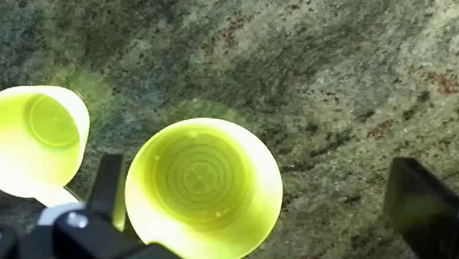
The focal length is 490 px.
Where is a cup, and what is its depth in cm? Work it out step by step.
Location: (204, 187)
Opposite edges: (135, 157), (275, 222)
Size in pixels = sqrt((275 - 135)**2 + (222 - 157)**2) = 154 px
True size ~ 11.8 cm
Distance from the camera = focal length * true size / size in pixels = 490 * 11.8 / 154 = 37.5 cm
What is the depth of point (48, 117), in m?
0.41
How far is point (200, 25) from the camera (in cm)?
39.4
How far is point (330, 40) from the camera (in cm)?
39.4
